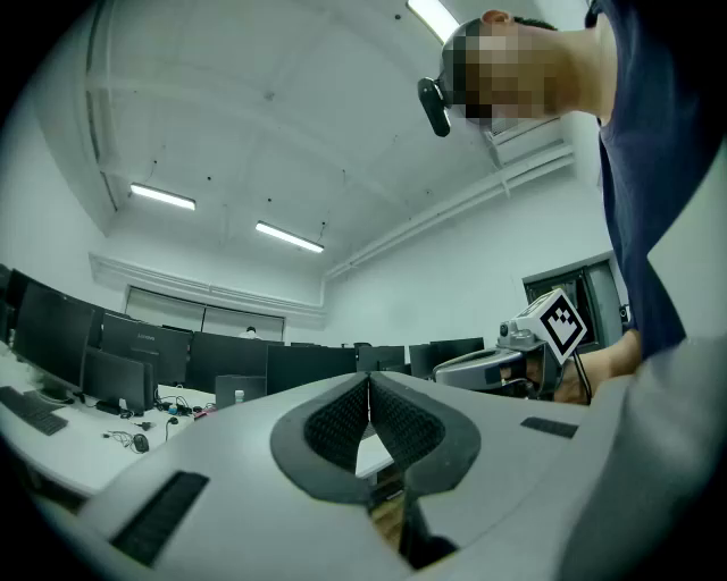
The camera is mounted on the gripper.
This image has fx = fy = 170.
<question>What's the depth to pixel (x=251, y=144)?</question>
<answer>The depth is 162.5 centimetres.</answer>
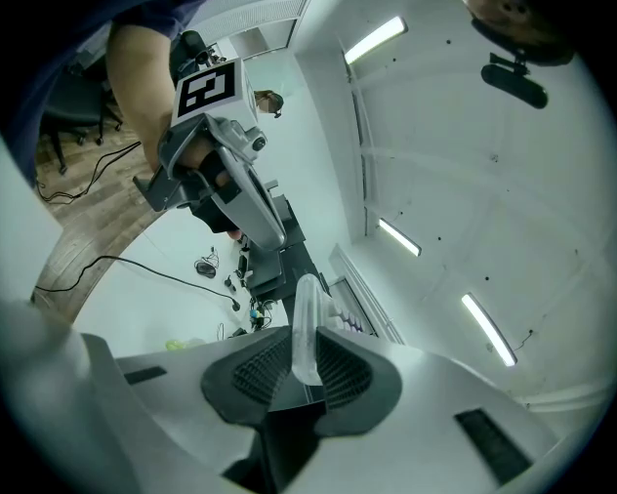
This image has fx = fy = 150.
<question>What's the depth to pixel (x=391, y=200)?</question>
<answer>The depth is 317.1 centimetres.</answer>
